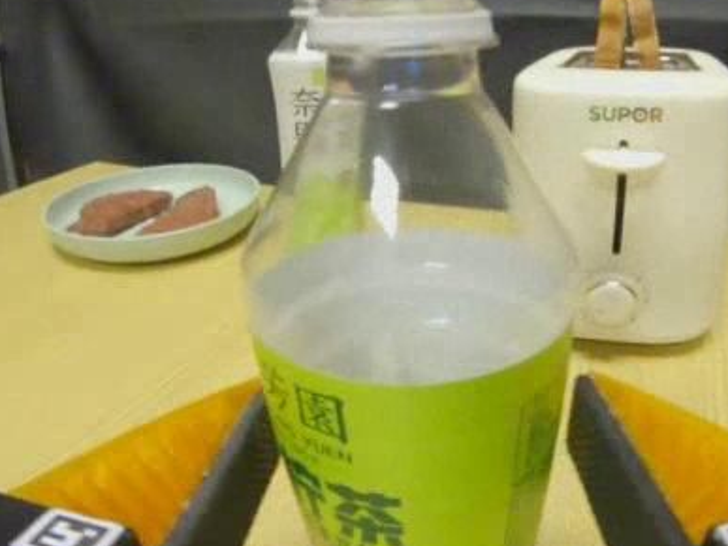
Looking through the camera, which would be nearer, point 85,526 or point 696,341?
point 85,526

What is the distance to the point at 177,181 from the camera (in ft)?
1.977

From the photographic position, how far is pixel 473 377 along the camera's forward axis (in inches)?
4.29

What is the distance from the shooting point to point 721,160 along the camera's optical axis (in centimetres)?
26.0

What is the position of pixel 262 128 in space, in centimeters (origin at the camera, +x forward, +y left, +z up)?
(66.4, 11.8, 18.3)

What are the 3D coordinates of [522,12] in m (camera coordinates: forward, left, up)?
(0.508, -0.148, 0.279)

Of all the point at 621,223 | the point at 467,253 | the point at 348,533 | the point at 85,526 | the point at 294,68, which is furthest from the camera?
the point at 294,68

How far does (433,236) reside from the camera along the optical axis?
0.111 meters

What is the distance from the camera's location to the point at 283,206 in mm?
122

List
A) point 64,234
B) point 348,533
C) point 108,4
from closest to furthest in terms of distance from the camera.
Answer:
point 348,533 < point 64,234 < point 108,4

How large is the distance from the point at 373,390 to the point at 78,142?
828 mm

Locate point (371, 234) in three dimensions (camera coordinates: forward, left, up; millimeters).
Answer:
(112, -1, 8)

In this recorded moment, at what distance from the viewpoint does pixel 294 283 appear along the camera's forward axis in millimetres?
116

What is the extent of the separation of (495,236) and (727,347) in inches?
11.32

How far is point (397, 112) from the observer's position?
0.367 feet

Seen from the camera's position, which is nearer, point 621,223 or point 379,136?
point 379,136

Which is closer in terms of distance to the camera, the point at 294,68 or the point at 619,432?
the point at 619,432

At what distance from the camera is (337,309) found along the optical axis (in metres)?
0.112

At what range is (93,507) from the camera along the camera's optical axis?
100 millimetres

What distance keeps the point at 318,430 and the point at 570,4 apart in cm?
52.7

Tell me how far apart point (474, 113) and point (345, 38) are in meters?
0.031

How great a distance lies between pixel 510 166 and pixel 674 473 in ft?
0.267

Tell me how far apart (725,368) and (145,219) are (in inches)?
19.28
